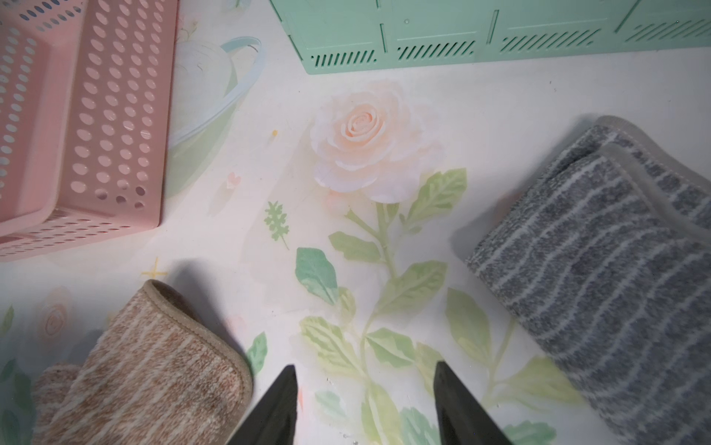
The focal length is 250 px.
wrist view, how much up or down to line the jaws with the cloth seen at column 593, row 261? -> Up: 0.4 cm.
if the hand moves 6.1 cm straight ahead, does it still fall short of the yellow cross seen at column 154, row 271
Return a boolean. -> True
On which side, left or right, of the fingers is the yellow cross seen at column 154, row 271? -> Left.
left or right of the jaws: the cloth seen at column 593, row 261 -> Right.
Going 4 cm along the direction the fingers point: short of the cloth seen at column 593, row 261 still? Return a boolean. -> True
